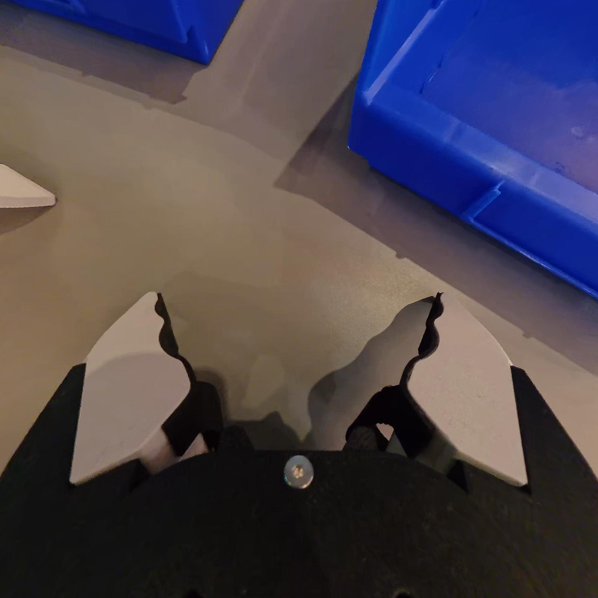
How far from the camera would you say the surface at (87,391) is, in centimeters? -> About 7 centimeters.
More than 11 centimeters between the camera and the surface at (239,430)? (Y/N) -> N
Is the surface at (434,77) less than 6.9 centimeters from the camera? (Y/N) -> N
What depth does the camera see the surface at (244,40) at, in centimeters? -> 16 centimeters.
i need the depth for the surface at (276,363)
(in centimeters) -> I'd say 13 centimeters.
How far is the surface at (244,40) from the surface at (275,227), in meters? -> Close to 0.13 meters.
